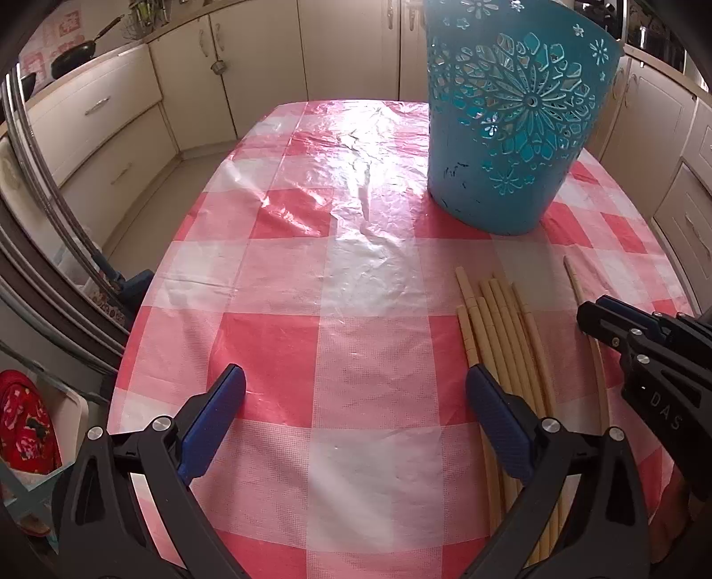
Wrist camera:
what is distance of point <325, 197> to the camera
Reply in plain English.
It's about 19.5 cm away.
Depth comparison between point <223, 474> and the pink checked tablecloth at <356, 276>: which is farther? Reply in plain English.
The farther one is the pink checked tablecloth at <356, 276>.
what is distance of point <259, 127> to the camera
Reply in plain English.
About 28.0 cm.
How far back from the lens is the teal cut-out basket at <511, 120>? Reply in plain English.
Depth: 10.2 cm.
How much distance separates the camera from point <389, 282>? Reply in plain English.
The camera is 15.0 cm from point <389, 282>.
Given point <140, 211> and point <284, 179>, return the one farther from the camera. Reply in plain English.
Point <140, 211> is deeper.
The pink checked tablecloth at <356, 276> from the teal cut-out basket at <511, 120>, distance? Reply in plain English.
Looks like 12.2 cm.
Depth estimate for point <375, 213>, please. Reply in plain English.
Point <375, 213> sits about 18.4 cm away.
